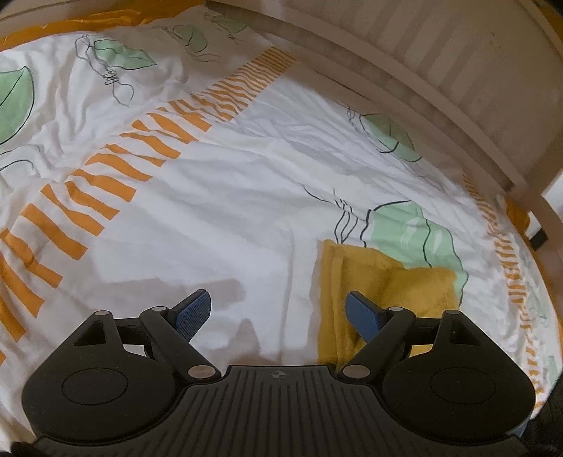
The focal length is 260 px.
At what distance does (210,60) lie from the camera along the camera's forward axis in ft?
1.664

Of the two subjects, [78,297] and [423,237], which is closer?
[78,297]

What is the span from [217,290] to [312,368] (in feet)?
0.491

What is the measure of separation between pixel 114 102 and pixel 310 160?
0.306 m

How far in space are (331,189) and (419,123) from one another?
795 millimetres

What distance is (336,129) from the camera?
1.792ft

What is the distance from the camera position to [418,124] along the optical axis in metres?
0.873

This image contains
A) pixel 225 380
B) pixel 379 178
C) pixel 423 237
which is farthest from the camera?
pixel 379 178

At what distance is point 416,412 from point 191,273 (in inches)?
7.41

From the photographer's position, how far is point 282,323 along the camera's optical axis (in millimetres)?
206

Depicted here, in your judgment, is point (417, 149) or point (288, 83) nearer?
point (288, 83)

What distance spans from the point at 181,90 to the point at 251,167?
0.707 ft

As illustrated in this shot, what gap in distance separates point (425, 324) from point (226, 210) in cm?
21.3

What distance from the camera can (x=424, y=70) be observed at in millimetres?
770

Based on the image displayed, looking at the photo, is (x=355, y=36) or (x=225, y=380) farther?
(x=355, y=36)

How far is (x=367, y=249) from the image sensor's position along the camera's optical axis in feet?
1.032

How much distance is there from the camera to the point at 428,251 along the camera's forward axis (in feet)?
1.246

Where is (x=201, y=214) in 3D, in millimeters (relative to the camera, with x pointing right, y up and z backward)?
(-74, 20, -242)

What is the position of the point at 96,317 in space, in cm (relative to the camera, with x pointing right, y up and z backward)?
(-7.0, -3.2, -8.0)

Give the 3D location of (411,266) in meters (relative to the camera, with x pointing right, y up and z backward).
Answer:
(0.186, -0.044, -0.334)

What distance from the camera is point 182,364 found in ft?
0.206

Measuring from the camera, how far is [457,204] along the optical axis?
1.840 feet

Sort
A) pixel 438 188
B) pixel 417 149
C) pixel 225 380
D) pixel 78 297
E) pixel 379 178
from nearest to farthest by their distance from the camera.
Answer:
pixel 225 380
pixel 78 297
pixel 379 178
pixel 438 188
pixel 417 149
